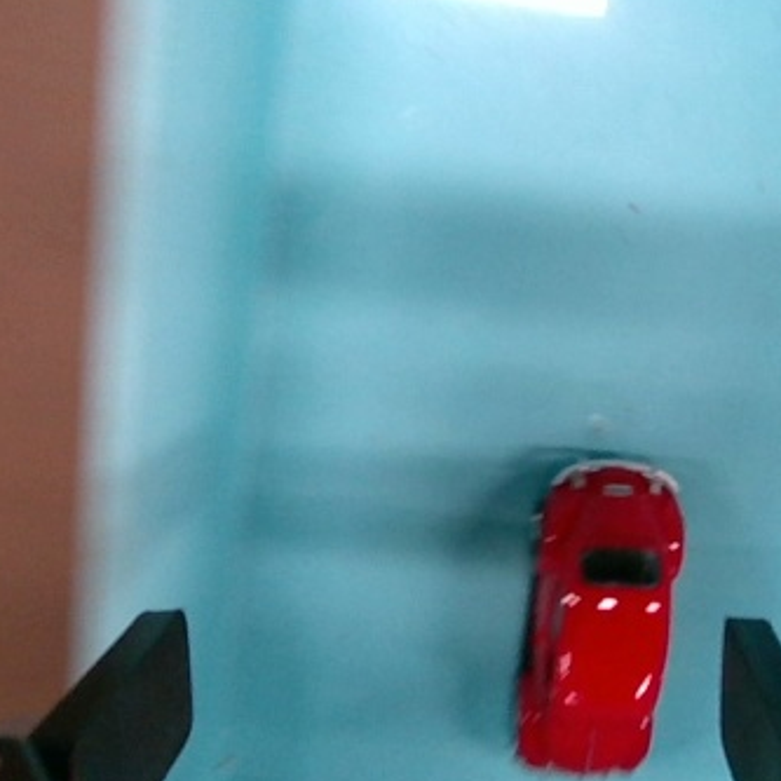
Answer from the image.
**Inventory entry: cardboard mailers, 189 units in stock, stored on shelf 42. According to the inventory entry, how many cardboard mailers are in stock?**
There are 189 units of cardboard mailers in stock.

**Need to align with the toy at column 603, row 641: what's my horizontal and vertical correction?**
The move is 3.4 centimetres to the right and 4.4 centimetres down.

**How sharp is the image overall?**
Somewhat blurry, especially on the left

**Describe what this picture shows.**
A small red toy car sits on a light blue surface, with dark gripper fingers at the lower edges and a brown area along the left side.

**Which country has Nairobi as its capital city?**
Kenya

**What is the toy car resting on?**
The toy car is resting on a light blue surface.

